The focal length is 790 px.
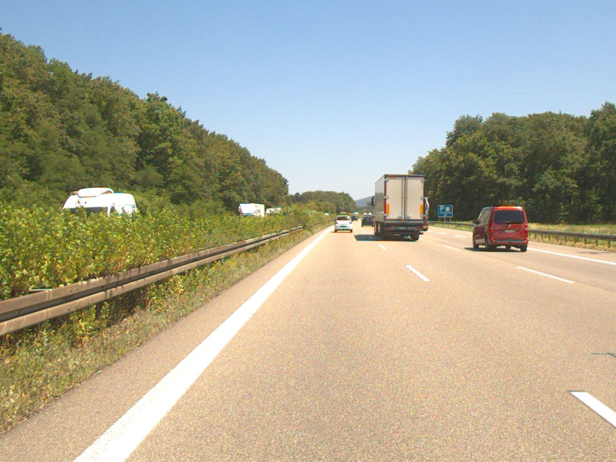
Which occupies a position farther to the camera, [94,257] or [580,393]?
[94,257]

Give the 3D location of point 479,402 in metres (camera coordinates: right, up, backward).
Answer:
(1.40, -1.35, -6.42)

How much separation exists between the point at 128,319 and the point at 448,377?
19.3 feet

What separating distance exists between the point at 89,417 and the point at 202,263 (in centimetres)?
1106

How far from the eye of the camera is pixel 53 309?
8.29 m

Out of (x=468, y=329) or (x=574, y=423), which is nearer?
(x=574, y=423)

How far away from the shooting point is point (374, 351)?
29.0 feet

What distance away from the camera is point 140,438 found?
214 inches

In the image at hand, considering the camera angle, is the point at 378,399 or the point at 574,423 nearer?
the point at 574,423

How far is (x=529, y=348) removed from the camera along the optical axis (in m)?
8.99

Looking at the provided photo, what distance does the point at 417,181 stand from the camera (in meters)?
47.9

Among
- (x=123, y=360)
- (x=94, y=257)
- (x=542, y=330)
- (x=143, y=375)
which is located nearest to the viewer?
(x=143, y=375)

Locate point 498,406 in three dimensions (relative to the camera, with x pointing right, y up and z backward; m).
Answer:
(1.53, -1.35, -6.28)

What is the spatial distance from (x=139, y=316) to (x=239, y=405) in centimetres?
486

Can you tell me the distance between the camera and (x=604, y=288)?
16616mm

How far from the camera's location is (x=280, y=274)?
20047mm

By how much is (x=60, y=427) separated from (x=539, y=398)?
12.5 feet

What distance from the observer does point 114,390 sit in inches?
272

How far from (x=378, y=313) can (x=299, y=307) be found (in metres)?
1.44

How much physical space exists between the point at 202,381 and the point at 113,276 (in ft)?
11.4

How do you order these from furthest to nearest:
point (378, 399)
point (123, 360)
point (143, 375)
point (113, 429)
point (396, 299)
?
point (396, 299) > point (123, 360) > point (143, 375) > point (378, 399) > point (113, 429)

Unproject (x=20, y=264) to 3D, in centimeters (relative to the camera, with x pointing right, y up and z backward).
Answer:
(-303, -33, -852)

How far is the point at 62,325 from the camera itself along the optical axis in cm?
1001
